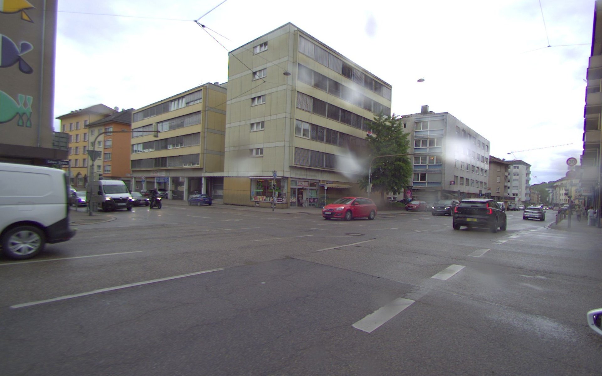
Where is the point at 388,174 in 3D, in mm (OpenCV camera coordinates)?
(10549, -1834, 38207)

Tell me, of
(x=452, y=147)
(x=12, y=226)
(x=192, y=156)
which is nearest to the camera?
(x=12, y=226)

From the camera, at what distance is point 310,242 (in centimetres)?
871

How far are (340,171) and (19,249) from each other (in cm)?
3735

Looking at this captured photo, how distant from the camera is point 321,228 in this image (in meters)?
12.5

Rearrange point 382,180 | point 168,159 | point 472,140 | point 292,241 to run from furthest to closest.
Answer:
point 472,140 → point 168,159 → point 382,180 → point 292,241

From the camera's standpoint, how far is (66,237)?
634 cm

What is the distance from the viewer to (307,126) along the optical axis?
35.9 meters

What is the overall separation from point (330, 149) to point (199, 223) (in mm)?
27649

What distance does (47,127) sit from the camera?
17773 millimetres

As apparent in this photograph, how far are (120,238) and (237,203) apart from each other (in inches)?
1188

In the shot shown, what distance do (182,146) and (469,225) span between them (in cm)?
4304

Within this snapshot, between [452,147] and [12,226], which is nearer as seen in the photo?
[12,226]

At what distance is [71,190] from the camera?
21.1 feet

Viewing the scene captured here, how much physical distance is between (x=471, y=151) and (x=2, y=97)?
7017cm

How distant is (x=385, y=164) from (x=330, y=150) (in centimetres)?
697

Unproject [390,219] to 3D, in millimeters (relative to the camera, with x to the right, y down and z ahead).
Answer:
(5359, 1745, 18995)

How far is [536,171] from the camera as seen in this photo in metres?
22.7

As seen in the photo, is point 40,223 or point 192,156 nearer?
point 40,223

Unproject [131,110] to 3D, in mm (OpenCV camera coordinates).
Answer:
(-34185, -15316, 61333)

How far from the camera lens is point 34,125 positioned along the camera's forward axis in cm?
1732

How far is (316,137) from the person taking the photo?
3835 centimetres

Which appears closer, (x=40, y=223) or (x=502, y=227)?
(x=40, y=223)
